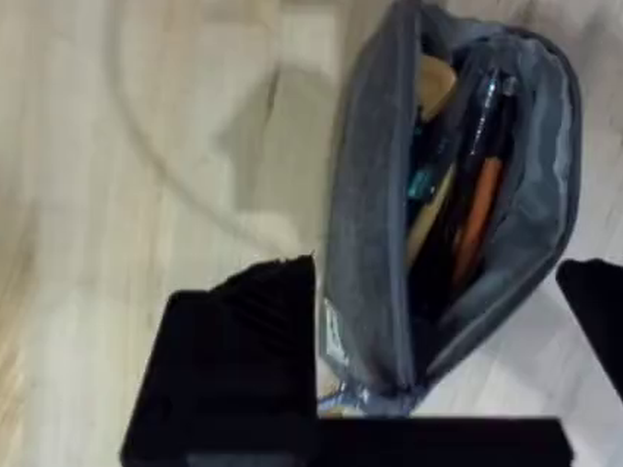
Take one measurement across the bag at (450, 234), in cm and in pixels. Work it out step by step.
True size ~ 18.4 cm
Edges: (438, 382), (469, 19)
Size in pixels = sqrt((469 - 438)**2 + (382 - 19)**2) = 364 px
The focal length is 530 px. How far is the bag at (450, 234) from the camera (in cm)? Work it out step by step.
Depth = focal length * true size / size in pixels = 530 * 18.4 / 364 = 26.8 cm
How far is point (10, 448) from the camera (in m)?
0.403
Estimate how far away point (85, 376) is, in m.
0.381
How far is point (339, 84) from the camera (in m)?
0.312
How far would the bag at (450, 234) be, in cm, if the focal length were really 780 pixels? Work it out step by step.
Depth = focal length * true size / size in pixels = 780 * 18.4 / 364 = 39.4 cm
